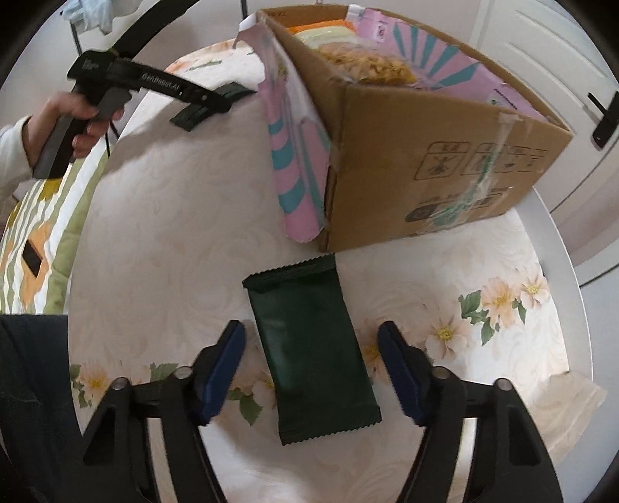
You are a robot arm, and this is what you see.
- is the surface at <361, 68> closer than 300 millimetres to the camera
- yes
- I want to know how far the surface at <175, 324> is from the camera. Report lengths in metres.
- 0.121 metres
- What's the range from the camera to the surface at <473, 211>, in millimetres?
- 127 millimetres
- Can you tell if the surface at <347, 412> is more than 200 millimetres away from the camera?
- no
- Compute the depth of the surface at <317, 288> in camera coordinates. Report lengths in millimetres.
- 121 millimetres
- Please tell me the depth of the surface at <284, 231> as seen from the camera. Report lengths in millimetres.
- 144 millimetres
